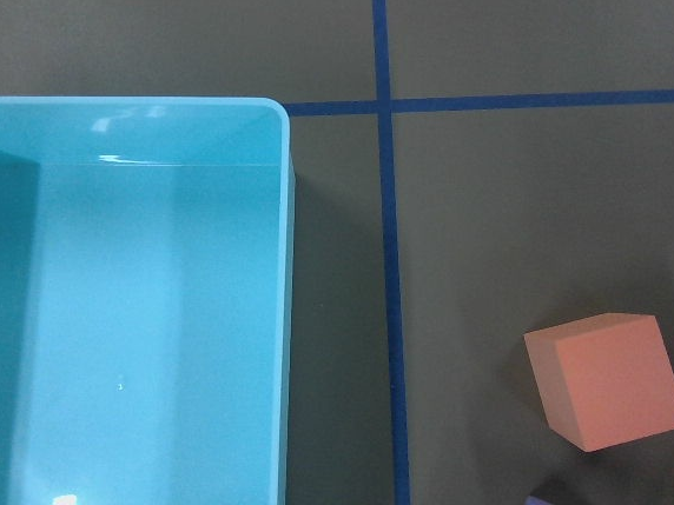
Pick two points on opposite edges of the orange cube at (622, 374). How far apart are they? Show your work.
Actual size: about 8.2 cm
Endpoints: (539, 398), (670, 362)
Apparent size = sqrt((670 - 539)^2 + (398 - 362)^2) = 136 px
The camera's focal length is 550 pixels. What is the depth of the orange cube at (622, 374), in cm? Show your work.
Distance = focal length * actual size / apparent size = 550 * 8.2 / 136 = 33.2 cm
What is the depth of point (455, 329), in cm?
36.9
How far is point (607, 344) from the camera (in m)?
0.307
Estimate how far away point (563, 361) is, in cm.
30.8
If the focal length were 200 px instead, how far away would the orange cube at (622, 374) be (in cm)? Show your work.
Distance = focal length * actual size / apparent size = 200 * 8.2 / 136 = 12.1 cm
